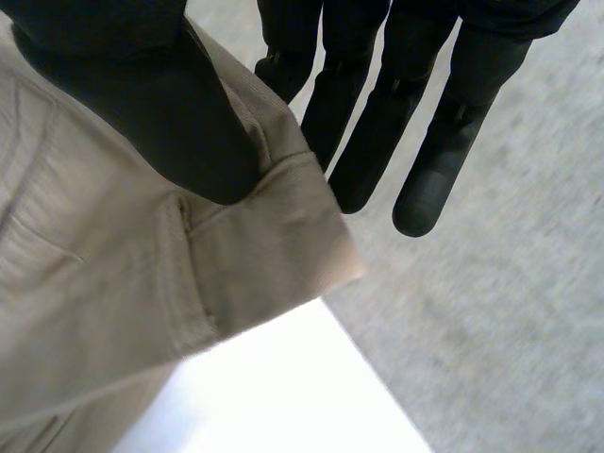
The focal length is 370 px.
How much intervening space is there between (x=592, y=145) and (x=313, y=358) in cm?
51.3

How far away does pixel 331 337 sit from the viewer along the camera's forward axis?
2.114 feet

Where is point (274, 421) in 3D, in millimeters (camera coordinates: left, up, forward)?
(27, -217, 405)

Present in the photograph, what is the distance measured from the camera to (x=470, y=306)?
61.1 centimetres

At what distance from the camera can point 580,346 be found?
550mm

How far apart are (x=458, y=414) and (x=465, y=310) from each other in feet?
0.583

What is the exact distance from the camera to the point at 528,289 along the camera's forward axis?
0.576 m

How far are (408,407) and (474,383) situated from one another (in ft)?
0.401

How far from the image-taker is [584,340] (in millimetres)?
548

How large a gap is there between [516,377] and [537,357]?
45mm

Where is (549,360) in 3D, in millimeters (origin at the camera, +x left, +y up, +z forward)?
(-387, -212, 567)

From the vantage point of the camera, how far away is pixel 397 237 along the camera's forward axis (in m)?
0.655

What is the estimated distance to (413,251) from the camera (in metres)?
0.645

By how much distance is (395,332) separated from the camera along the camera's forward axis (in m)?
0.661

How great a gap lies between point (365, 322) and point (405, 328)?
2.81 inches

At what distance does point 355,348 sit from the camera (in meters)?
0.680

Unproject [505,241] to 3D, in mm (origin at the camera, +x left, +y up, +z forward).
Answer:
(-328, -28, 587)

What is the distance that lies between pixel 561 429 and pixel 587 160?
0.408m
